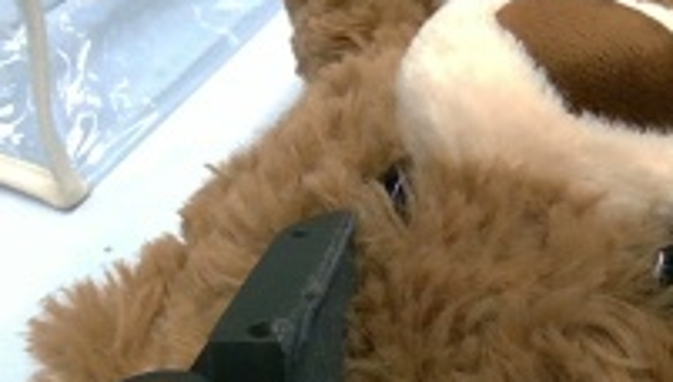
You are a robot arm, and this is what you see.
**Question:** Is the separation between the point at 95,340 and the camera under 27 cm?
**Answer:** yes

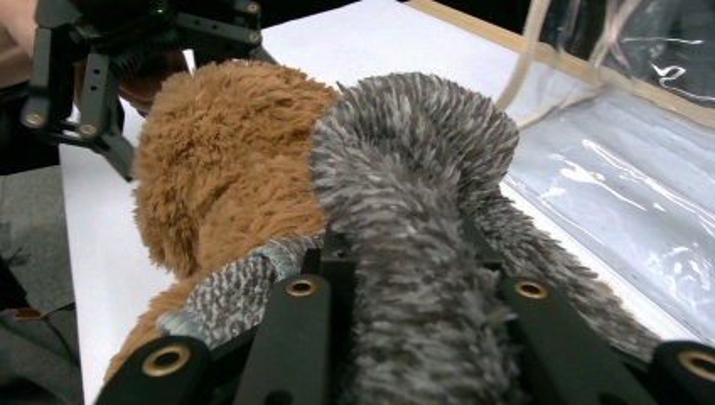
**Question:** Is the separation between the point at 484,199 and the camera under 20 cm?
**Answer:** yes

